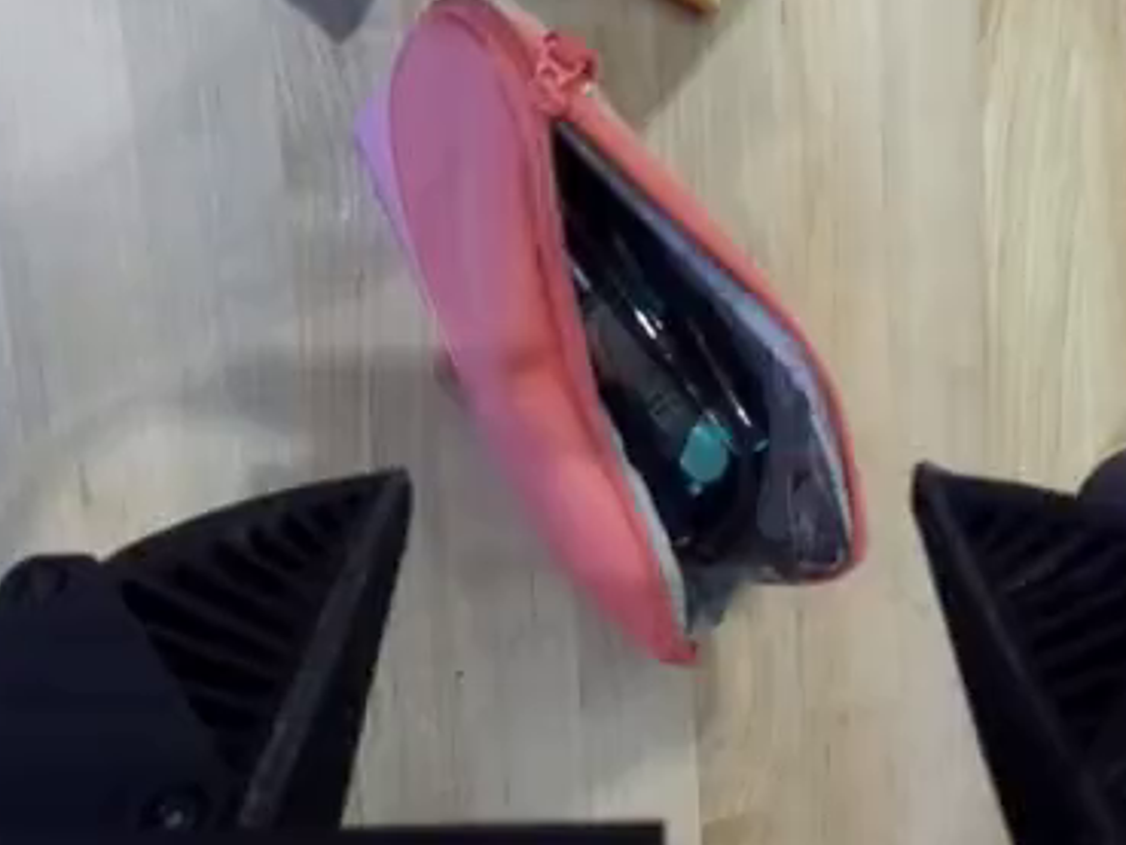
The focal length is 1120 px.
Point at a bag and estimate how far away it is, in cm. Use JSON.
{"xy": [645, 385], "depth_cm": 40.0}
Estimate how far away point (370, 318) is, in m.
0.399
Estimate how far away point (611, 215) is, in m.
0.385
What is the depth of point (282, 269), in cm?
39.0
